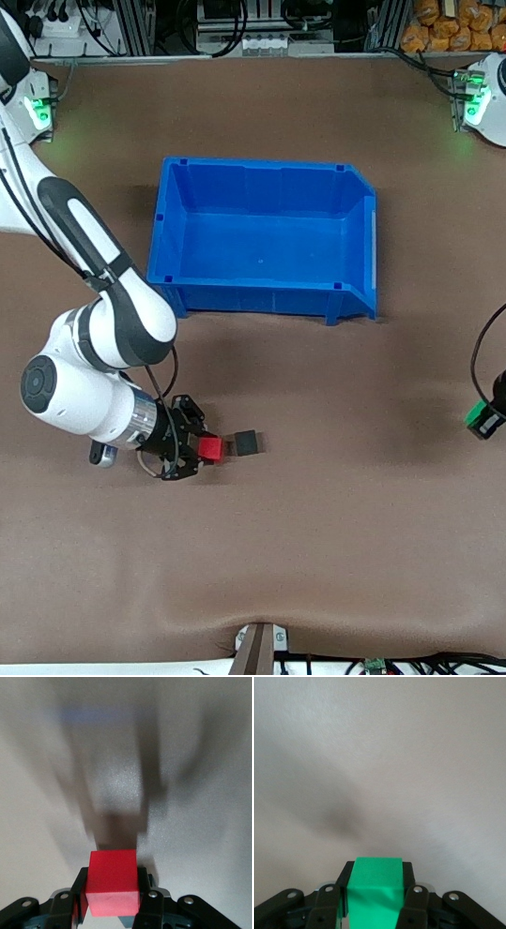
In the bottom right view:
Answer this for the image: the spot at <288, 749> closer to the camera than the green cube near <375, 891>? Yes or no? no
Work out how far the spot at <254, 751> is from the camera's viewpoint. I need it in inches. about 8in
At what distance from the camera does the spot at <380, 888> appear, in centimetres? about 12cm
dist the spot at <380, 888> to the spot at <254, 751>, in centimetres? about 19cm
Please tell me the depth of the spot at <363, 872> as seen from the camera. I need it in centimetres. about 13cm
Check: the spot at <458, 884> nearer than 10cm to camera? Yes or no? no
